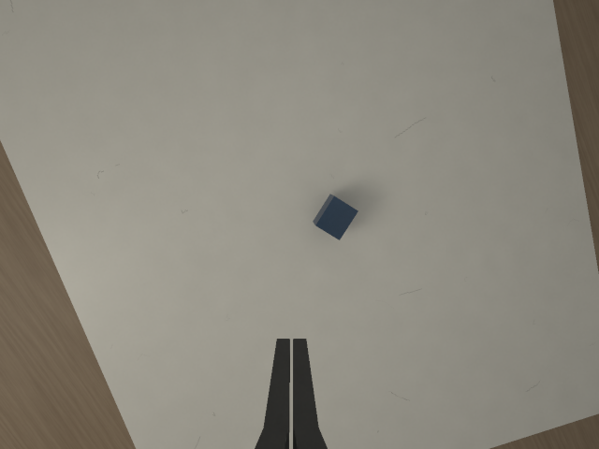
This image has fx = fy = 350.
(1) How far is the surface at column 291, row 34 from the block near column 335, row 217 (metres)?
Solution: That's roughly 0.144 metres.
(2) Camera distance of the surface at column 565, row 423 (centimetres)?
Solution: 33.8 centimetres.
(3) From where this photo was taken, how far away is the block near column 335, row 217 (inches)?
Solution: It's about 10.7 inches away.
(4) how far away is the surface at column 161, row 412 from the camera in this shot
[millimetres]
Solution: Roughly 312 millimetres.
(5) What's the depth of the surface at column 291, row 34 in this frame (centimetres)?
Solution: Roughly 27.0 centimetres from the viewpoint.
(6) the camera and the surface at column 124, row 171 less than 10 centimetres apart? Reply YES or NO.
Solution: NO
